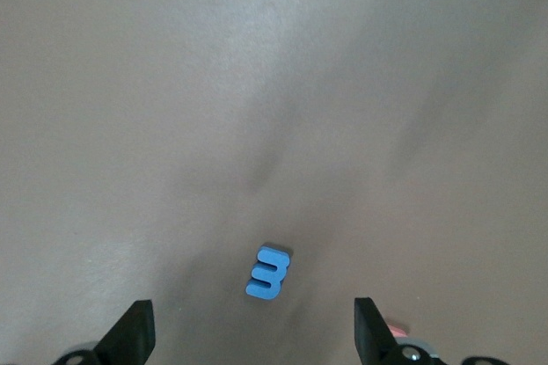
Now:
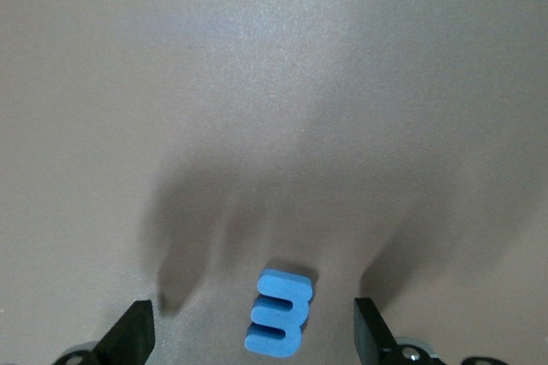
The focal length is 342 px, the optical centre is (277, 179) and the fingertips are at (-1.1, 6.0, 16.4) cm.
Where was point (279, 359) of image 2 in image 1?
[266, 300]
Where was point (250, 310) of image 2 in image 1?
[250, 270]
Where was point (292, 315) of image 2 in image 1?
[276, 274]
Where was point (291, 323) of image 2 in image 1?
[275, 279]
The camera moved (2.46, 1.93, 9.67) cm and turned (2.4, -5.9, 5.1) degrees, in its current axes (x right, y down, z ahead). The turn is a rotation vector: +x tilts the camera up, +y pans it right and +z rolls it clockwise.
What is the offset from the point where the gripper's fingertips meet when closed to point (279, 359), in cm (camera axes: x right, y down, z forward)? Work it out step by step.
Match in image 1: (266, 300)
Lens distortion: small
With the camera's turn undone = (266, 300) rotated by (-2.4, 5.9, -5.1) degrees = (313, 316)
Shift in y = 316 - 359 = -43 px
Pixels from centre = 316 - 179 = 137 px
Depth = (focal length · move down - pixels from centre · move ahead) / shift = (342 · 1.93 - 137 · 9.67) / (-43) = (660.06 - 1324.79) / (-43) = -664.73 / (-43) = 15.5 cm
Right of the camera = (x - centre x) · depth / focal length = (279 - 277) · 15.5 / 342 = 0.1 cm
Down from the camera = (y - centre y) · depth / focal length = (359 - 179) · 15.5 / 342 = 8.2 cm
Offset = (right, down, depth) - fingertips = (0.1, 8.2, 15.5) - (-1.1, 6.0, 16.4) = (1.2, 2.2, -0.9) cm
Between the fingers? no
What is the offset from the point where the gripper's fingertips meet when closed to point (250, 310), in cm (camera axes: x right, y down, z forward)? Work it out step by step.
Match in image 1: (250, 270)
Lens distortion: small
With the camera's turn undone = (250, 270) rotated by (-2.4, 5.9, -5.1) degrees = (294, 286)
Shift in x = 294 - 250 = 44 px
Pixels from centre = 294 - 277 = 17 px
Depth = (focal length · move right - pixels from centre · move ahead) / shift = (342 · 2.46 - 17 · 9.67) / 44 = (841.32 - 164.39) / 44 = 676.93 / 44 = 15.4 cm
Right of the camera = (x - centre x) · depth / focal length = (250 - 277) · 15.4 / 342 = -1.2 cm
Down from the camera = (y - centre y) · depth / focal length = (310 - 179) · 15.4 / 342 = 5.9 cm
Offset = (right, down, depth) - fingertips = (-1.2, 5.9, 15.4) - (-1.1, 6.0, 16.4) = (-0.1, -0.1, -1.0) cm
Between the fingers? yes
